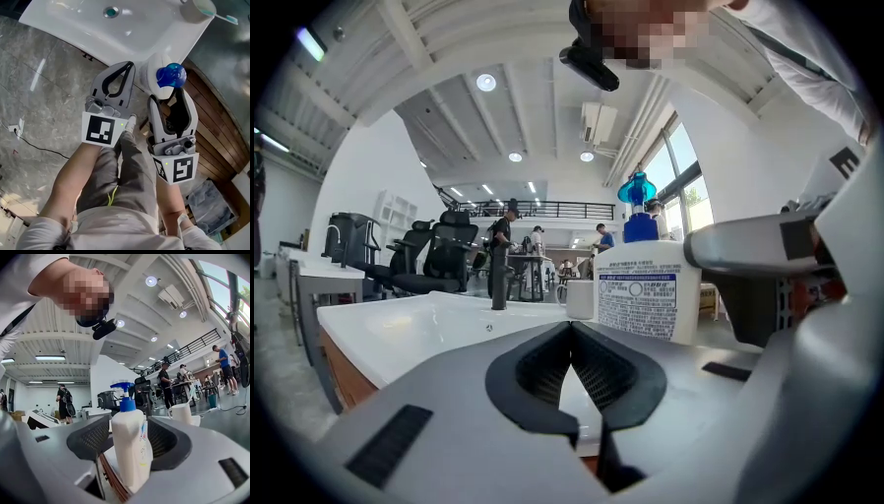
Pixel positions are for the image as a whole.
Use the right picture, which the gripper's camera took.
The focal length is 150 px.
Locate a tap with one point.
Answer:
[497,289]

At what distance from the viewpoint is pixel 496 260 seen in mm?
402

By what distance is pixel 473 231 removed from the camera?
1362mm

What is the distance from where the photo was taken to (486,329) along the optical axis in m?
0.32

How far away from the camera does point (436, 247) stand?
1206 mm

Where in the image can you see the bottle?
(640,294)

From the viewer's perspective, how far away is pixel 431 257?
1165mm

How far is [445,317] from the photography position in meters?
0.31

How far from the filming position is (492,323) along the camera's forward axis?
1.088 ft

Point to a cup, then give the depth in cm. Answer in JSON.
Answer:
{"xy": [579, 298], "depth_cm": 35.7}
